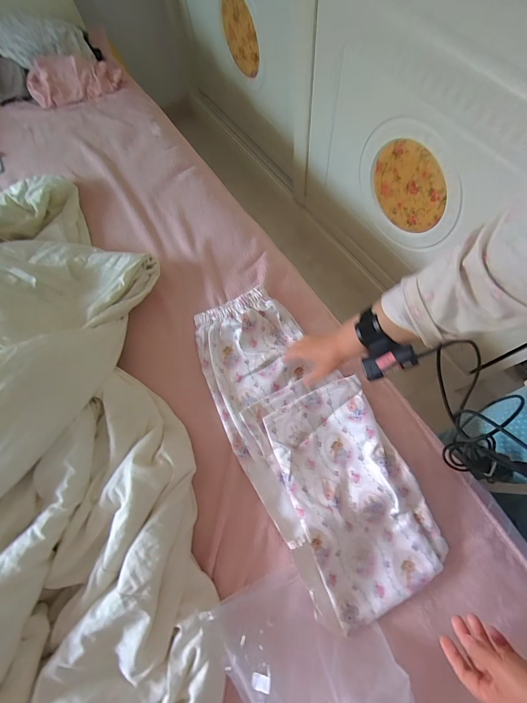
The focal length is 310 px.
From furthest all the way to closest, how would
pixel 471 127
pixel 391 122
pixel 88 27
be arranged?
1. pixel 88 27
2. pixel 391 122
3. pixel 471 127

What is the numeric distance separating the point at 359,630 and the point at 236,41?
167.4 centimetres

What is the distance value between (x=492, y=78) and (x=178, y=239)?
2.111 feet

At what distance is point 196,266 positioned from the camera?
73.0 cm

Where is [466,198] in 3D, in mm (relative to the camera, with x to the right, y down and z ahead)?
(425, -320, 655)

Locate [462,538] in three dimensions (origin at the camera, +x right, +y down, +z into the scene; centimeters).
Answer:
(33.6, 31.7, 52.9)

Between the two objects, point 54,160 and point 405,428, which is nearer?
point 405,428

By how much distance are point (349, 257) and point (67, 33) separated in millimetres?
1169

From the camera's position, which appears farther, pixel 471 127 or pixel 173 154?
pixel 173 154

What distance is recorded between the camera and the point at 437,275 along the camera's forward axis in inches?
13.91

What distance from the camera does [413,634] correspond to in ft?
1.60

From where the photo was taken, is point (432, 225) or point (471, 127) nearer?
point (471, 127)

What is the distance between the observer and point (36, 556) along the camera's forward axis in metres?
0.45

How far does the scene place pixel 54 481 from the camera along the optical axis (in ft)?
1.72

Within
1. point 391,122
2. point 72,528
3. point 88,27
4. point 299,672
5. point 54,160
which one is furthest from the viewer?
point 88,27

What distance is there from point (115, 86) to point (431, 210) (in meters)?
1.02

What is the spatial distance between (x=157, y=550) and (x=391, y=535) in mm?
376

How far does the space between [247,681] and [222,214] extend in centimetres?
85.8

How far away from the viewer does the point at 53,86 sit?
92.9 centimetres

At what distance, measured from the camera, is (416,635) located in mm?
488

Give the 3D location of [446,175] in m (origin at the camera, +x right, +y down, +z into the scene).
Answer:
(0.386, -0.370, 0.658)

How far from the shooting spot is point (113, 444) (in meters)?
0.52

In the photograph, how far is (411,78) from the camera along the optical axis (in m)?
0.62
